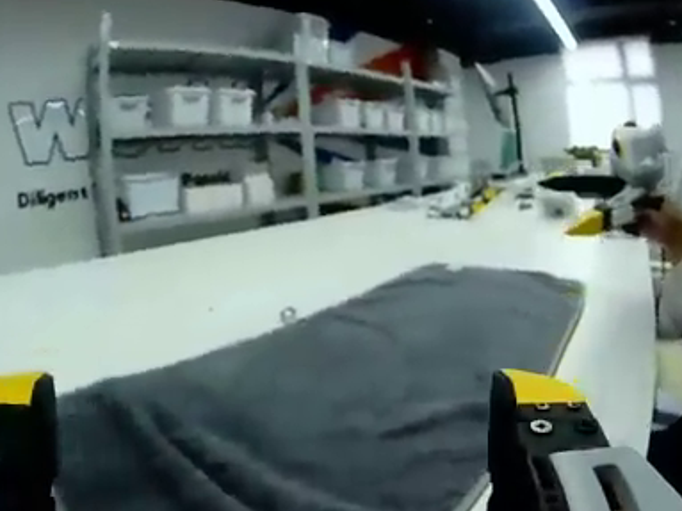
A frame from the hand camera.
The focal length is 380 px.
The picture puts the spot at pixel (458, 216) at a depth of 1.30 metres.
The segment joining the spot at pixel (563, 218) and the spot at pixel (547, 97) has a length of 5.21 metres.
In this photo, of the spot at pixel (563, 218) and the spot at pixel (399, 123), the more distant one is the spot at pixel (399, 123).
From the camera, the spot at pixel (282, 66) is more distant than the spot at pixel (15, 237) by 0.87 metres.
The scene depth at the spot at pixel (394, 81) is 3.46 metres.
